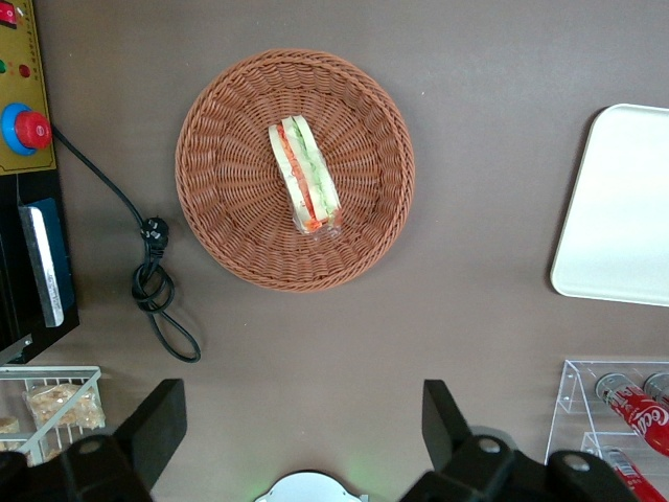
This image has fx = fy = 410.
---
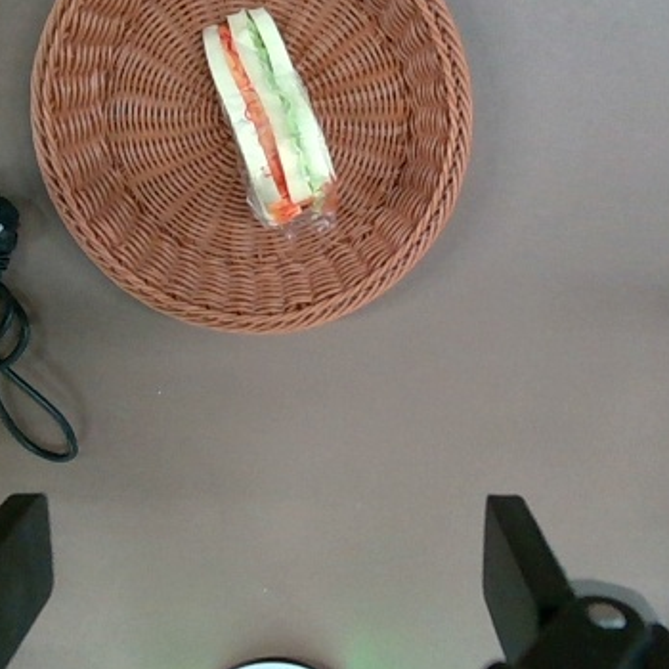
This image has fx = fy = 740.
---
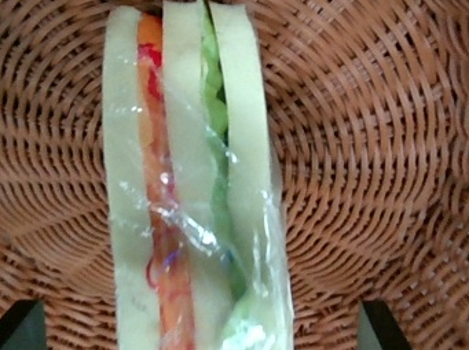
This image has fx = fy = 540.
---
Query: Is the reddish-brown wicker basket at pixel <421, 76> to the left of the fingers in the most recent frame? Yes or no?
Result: No.
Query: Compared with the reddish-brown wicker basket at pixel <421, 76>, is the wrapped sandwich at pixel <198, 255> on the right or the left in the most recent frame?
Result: Left.
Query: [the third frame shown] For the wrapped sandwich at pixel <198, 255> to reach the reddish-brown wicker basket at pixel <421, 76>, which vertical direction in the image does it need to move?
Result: Up.
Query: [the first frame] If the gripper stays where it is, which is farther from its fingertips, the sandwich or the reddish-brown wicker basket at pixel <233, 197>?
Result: The reddish-brown wicker basket.
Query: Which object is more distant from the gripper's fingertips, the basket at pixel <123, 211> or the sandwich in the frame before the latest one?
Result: The basket.
